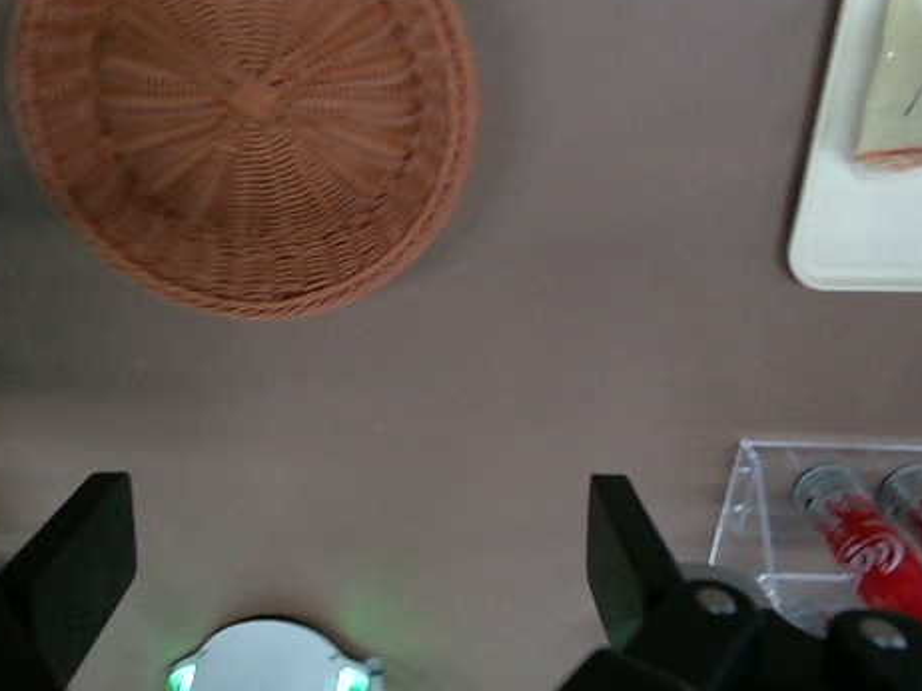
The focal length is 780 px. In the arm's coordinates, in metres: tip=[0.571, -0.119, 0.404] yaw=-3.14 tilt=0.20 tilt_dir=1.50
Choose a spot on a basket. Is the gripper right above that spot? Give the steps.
Basket: at (244, 84)
Where the gripper would land: (410, 111)
Gap right in the picture ≈ -0.112 m
Gap up in the picture ≈ 0.019 m
Picture right, in the arm's axes = (cos(yaw), sin(yaw)) = (cos(-3.14), sin(-3.14)) = (-1.000, -0.002)
Picture up, in the arm's axes = (-sin(yaw), cos(yaw)) = (0.002, -1.000)
Move = gap right × picture right + gap up × picture up = -0.112 × (-1.000, -0.002) + 0.019 × (0.002, -1.000) = (0.112, -0.019) m
Goal = tip + move = (0.571, -0.119) + (0.112, -0.019) = (0.683, -0.138) m
Distance to move = √(0.112² + (-0.019)²) = 0.114 m
Lined up (within 0.02 m)? 0.114 ≥ 0.02, so no
